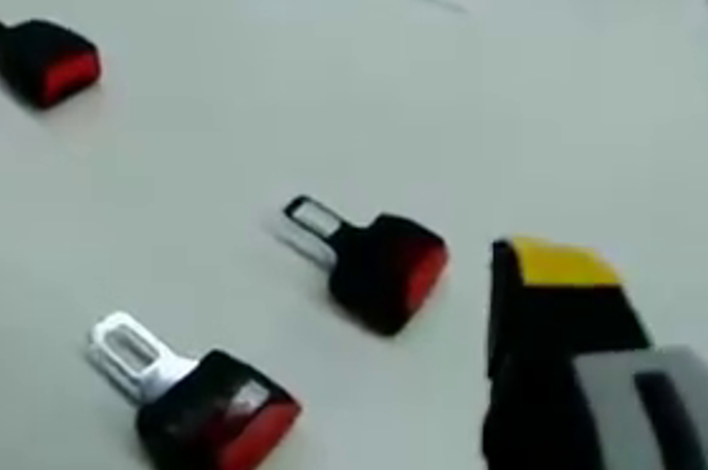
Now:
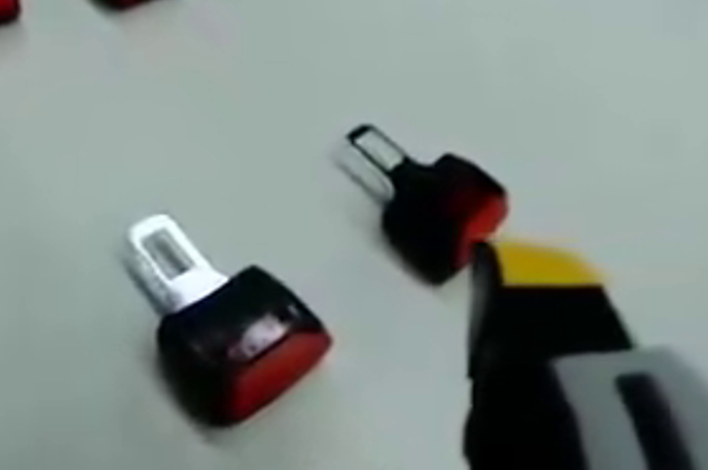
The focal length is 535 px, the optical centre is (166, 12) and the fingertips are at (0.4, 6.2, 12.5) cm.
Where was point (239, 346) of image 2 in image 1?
[218, 424]
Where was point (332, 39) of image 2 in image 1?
[255, 112]
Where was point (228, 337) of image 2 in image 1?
[205, 417]
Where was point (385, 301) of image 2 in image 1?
[344, 362]
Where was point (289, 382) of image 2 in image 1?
[267, 451]
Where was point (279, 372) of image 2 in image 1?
[257, 443]
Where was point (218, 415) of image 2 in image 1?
out of view
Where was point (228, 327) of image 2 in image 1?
[203, 408]
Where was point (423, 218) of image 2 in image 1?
[368, 278]
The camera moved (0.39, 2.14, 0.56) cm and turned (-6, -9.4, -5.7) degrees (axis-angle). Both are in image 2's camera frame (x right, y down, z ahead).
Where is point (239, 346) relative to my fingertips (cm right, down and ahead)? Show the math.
In image 1: (218, 424)
Lens distortion: too large to triangulate
Depth: about 14.7 cm
Right of the camera: about 2.3 cm
Down from the camera: about 10.8 cm
Offset = (right, down, depth) - fingertips = (2.3, 10.8, 14.7) - (0.4, 6.2, 12.5) = (1.9, 4.6, 2.2) cm
Between the fingers? no
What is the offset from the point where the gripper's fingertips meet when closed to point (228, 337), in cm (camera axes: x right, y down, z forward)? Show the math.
In image 1: (205, 417)
Lens distortion: too large to triangulate
Depth: about 15.0 cm
Right of the camera: about 2.0 cm
Down from the camera: about 10.6 cm
Offset = (right, down, depth) - fingertips = (2.0, 10.6, 15.0) - (0.4, 6.2, 12.5) = (1.6, 4.4, 2.5) cm
Between the fingers? no
